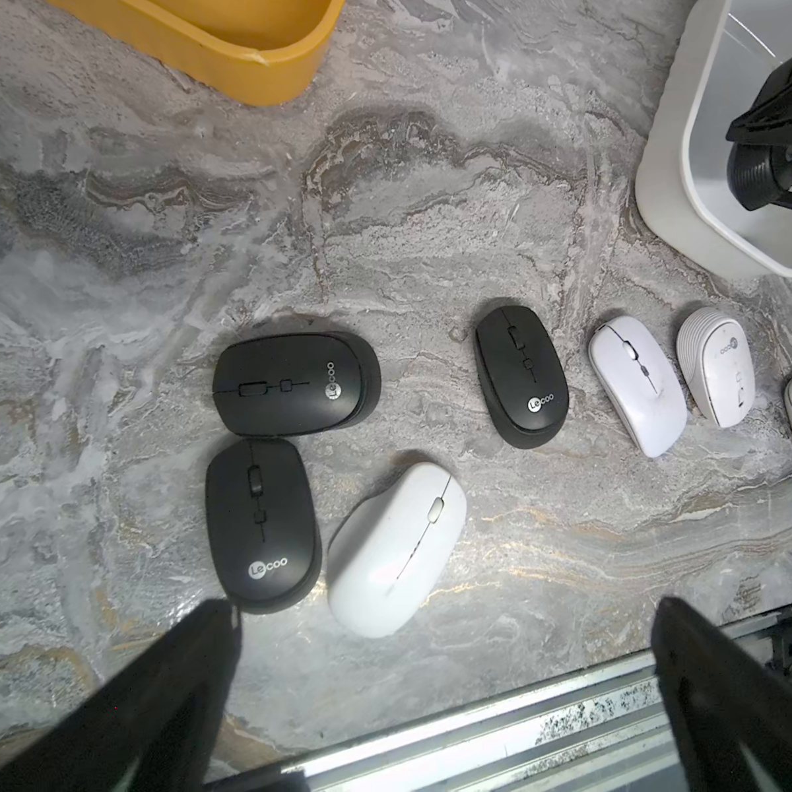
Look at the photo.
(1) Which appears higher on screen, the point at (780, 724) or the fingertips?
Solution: In the image, the fingertips appear higher than the point at (780, 724).
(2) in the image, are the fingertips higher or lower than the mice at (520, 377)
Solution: The fingertips are lower in the image.
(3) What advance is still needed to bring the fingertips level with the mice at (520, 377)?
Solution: Something like 20.9 cm.
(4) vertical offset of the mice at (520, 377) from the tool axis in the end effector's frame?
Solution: Move 4.9 cm down.
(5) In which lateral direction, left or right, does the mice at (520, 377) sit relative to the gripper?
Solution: The mice at (520, 377)? right.
